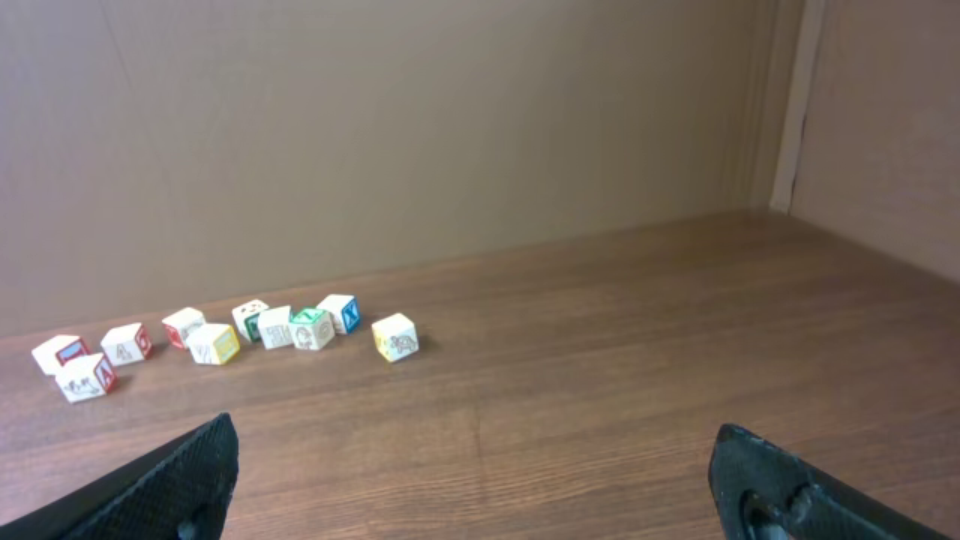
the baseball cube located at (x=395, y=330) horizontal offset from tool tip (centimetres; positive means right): -7.5
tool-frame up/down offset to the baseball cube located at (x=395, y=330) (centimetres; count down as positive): 16.3
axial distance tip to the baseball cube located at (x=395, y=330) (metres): 0.306
